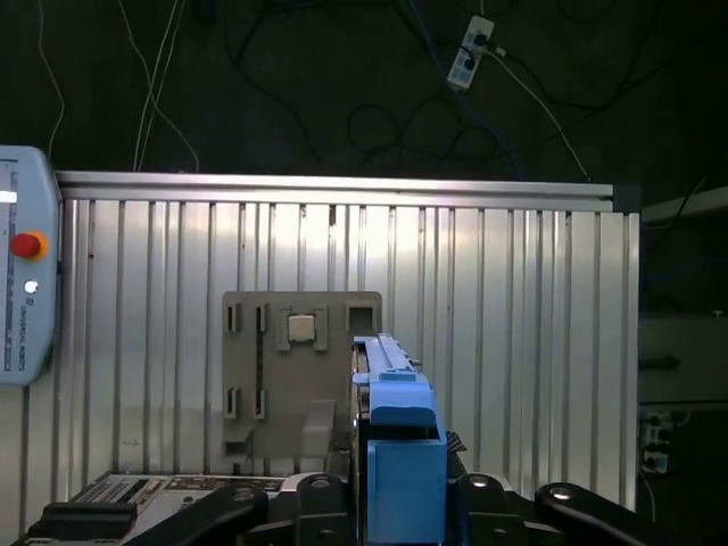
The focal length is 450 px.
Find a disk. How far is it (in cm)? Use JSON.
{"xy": [398, 424], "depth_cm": 12.1}
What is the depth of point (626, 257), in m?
0.608
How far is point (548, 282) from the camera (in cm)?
60.5
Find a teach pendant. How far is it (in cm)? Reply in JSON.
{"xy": [21, 274], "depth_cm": 54.8}
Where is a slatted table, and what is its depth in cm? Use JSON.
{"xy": [512, 342], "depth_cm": 60.1}
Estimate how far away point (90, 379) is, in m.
0.588
